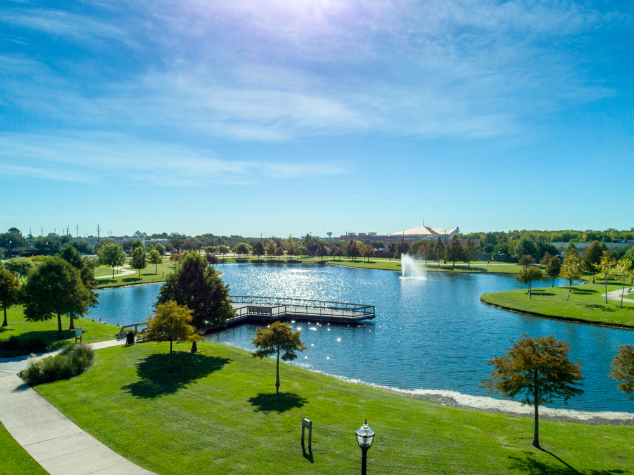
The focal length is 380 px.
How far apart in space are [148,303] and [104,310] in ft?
21.2

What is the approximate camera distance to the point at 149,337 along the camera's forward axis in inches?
969

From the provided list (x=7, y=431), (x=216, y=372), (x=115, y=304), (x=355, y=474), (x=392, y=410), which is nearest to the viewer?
(x=355, y=474)

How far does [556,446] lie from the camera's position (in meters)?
15.0

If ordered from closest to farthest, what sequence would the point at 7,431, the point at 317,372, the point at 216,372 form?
the point at 7,431
the point at 216,372
the point at 317,372

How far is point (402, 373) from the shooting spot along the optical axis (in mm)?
30297

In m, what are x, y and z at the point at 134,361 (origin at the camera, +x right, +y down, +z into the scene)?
(-12.23, 8.32, 25.72)

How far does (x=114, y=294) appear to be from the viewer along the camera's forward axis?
6988 cm

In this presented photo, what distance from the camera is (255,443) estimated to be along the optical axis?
14.3 meters

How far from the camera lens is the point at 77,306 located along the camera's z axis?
109 feet

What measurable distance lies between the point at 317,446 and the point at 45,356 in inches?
827

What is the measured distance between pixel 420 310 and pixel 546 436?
40.1 m

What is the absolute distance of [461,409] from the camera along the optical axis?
2102 cm

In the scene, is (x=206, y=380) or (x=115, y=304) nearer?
(x=206, y=380)

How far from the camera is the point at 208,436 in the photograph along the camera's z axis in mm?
14766

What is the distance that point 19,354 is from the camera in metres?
26.3

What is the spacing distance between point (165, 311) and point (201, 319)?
8196mm

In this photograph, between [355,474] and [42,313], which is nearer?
[355,474]

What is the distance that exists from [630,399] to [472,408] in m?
10.3

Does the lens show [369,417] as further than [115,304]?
No

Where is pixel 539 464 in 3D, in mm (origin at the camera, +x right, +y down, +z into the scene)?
(7703, 7879, 13289)

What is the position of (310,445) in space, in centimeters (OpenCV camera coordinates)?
(-24, 744, 1370)

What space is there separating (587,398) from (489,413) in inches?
380
